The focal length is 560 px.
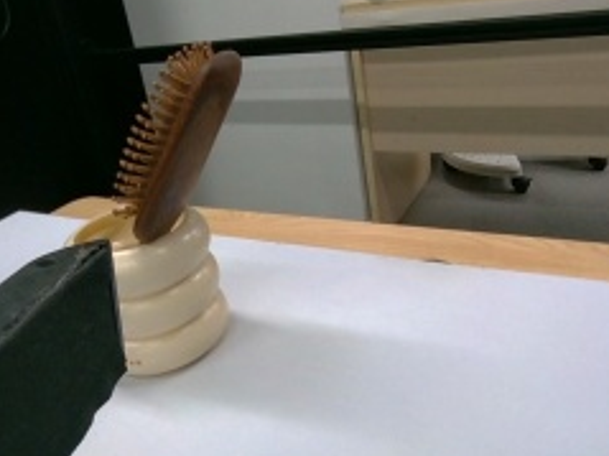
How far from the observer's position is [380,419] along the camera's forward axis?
326 millimetres

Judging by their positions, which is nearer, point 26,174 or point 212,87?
point 212,87

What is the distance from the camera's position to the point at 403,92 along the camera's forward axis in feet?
4.917

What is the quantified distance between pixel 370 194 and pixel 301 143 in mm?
260

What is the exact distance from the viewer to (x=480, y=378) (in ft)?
1.120

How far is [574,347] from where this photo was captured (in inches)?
13.82

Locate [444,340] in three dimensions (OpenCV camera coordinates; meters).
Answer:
(0.097, 0.078, 0.379)

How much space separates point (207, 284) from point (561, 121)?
122.8cm

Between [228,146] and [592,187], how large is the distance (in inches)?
49.49

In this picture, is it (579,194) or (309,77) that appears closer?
(309,77)

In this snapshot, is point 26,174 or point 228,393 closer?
point 228,393

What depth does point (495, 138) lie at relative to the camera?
1.448 meters

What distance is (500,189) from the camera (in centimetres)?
197.1

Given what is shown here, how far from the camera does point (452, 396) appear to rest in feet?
1.091

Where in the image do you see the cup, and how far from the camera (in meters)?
(164, 291), 0.372 meters

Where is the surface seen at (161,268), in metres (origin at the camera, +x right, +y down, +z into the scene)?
(-0.091, 0.026, 0.362)

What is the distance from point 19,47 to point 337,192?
0.984 meters

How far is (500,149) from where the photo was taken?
1.454 meters
